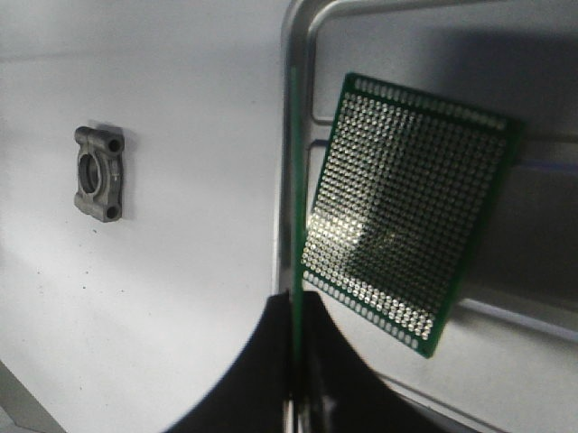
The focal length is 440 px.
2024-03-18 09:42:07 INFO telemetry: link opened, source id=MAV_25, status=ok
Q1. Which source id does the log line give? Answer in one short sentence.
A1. The log line gives the source id MAV_25.

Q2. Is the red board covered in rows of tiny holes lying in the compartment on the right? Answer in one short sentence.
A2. The board lying on the right is green, not red.

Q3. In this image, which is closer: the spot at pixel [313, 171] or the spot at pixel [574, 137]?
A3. spot at pixel [574, 137]

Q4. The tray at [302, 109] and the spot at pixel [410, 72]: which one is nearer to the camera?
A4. spot at pixel [410, 72]

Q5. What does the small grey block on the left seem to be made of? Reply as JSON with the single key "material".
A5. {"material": "metal"}

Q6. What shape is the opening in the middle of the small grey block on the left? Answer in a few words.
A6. Round, like a circle

